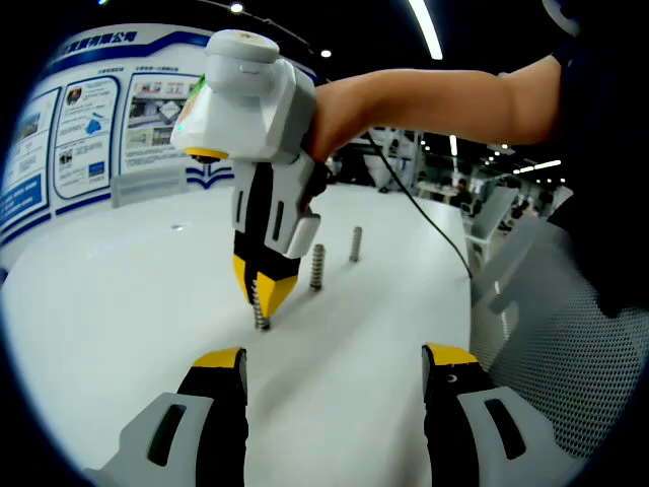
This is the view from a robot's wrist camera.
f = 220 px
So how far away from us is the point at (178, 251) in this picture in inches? In camera coordinates, the point at (178, 251) has a depth of 12.4 inches.
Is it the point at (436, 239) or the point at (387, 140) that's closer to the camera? In the comparison between the point at (436, 239) and the point at (387, 140), the closer to the camera is the point at (436, 239).
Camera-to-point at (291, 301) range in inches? The range from the camera to the point at (291, 301) is 9.5 inches.
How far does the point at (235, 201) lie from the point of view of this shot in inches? The estimated depth of the point at (235, 201) from the camera is 6.4 inches.
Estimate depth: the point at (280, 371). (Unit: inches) The range from the camera to the point at (280, 371) is 5.9 inches.
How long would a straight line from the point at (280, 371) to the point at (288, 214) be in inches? A straight line from the point at (280, 371) to the point at (288, 214) would be 4.9 inches long.
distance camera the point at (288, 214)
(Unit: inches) Measured from the camera, the point at (288, 214) is 5.1 inches away.
